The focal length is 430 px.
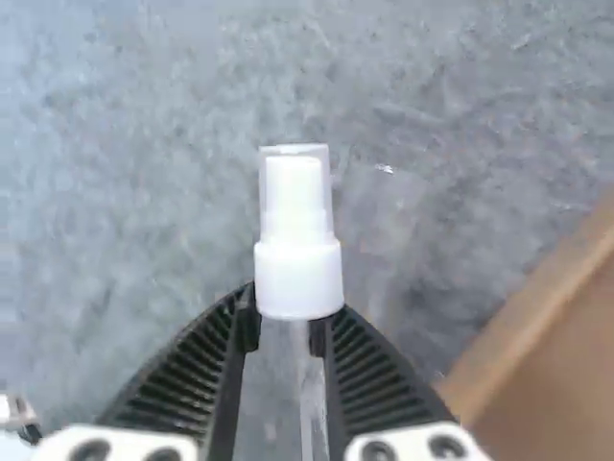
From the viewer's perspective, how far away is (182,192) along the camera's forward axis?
9.63 inches

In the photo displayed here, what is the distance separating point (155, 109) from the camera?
25.9cm

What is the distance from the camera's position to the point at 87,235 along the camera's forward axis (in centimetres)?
24.3

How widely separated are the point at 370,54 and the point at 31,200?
0.706 feet

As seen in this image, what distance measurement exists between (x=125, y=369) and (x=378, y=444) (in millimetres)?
186

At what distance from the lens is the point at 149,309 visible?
230 millimetres

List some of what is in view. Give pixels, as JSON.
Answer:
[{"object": "clear bottle", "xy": [290, 389]}]

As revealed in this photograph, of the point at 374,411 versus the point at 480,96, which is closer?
the point at 374,411

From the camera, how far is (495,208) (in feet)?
0.752

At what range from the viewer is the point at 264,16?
10.55 inches

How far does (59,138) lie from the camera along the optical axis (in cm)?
25.9

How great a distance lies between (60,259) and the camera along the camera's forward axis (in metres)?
0.241

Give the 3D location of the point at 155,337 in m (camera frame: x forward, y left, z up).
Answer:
(0.226, 0.083, -0.055)

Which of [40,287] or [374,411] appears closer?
[374,411]

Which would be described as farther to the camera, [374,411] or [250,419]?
[250,419]

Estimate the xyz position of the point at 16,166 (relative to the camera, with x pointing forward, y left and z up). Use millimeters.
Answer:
(257, 177, 39)

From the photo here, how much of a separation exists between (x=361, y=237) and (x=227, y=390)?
5.69 inches

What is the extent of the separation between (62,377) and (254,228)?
0.125 m
